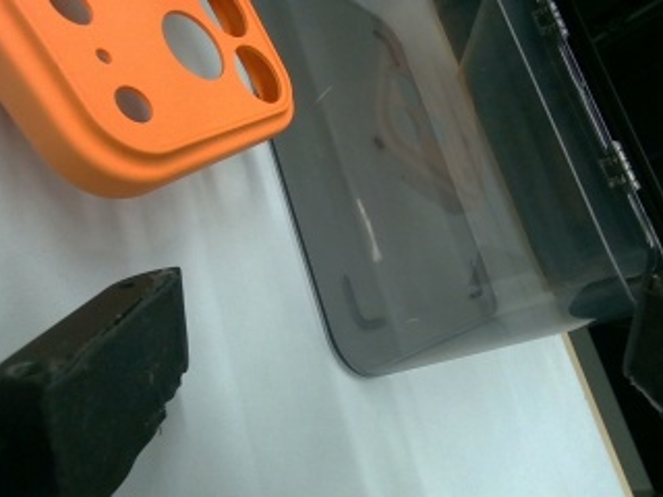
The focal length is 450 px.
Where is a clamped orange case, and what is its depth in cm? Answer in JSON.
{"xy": [129, 121], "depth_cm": 8.6}
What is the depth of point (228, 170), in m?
0.159
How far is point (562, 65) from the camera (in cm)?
27.5
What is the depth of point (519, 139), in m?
0.120
